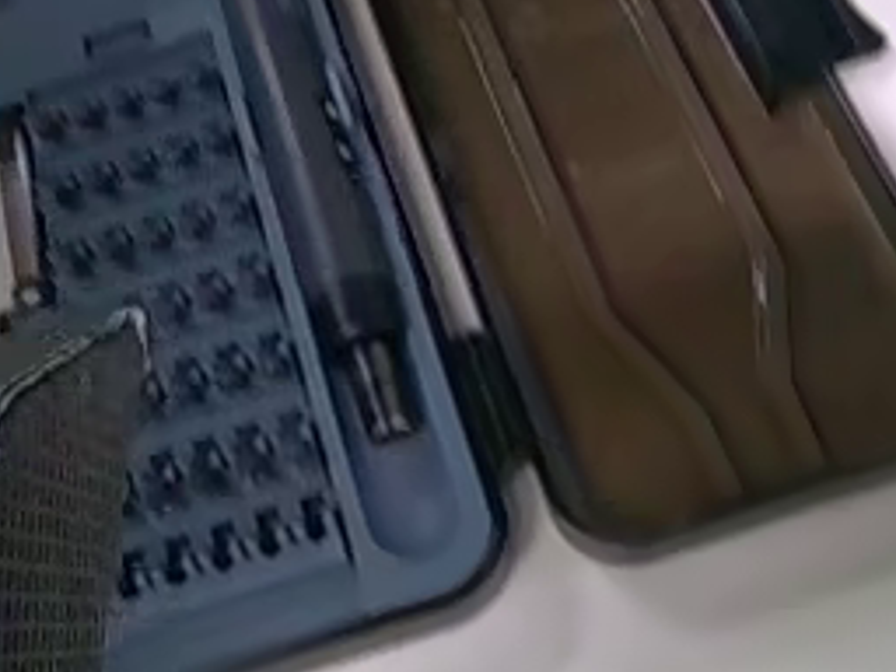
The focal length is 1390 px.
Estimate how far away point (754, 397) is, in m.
0.248
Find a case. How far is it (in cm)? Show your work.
Pixel: (733, 327)
Edge pixels: (17, 295), (865, 28)
Apparent size = √((865 − 17)² + (295 − 28)²) = 889 px
Physical size ≈ 17.8 cm
Distance = focal length × physical size ÷ apparent size = 1390 × 17.8 ÷ 889 = 27.8 cm
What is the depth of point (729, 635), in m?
0.230
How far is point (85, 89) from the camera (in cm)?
29.6
